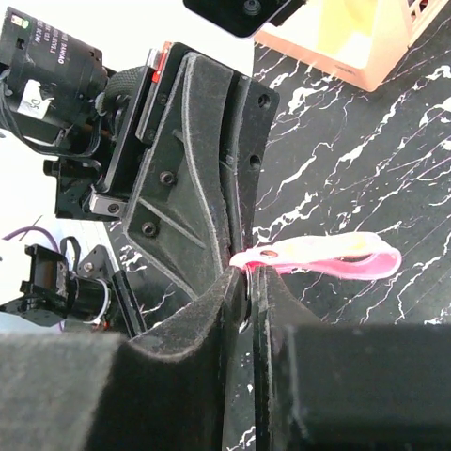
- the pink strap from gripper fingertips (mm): 38
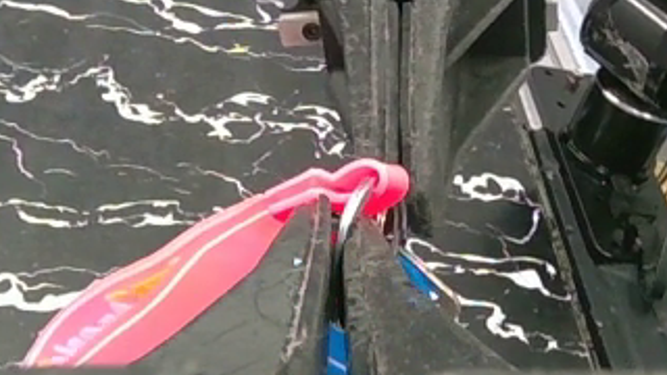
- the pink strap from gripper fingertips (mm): 47
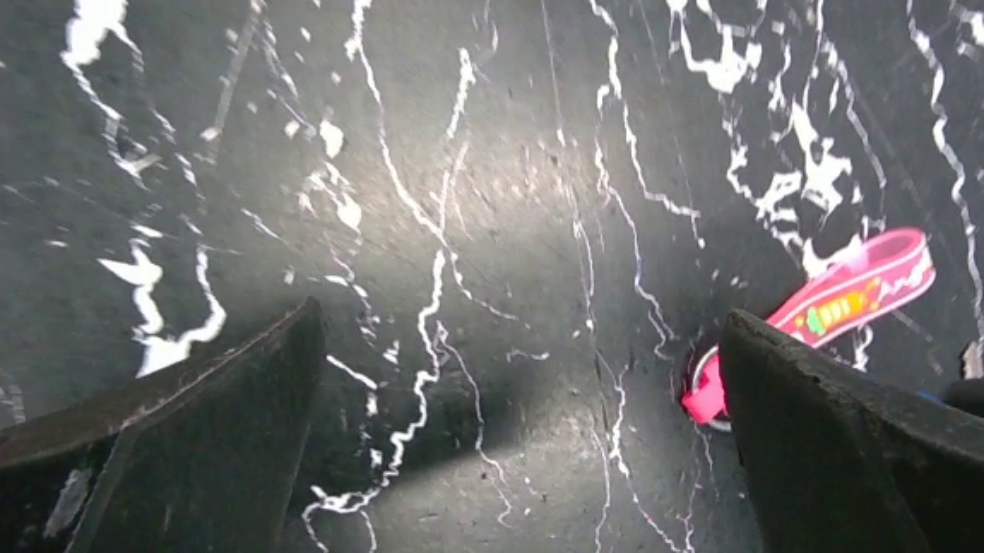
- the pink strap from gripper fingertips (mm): 145
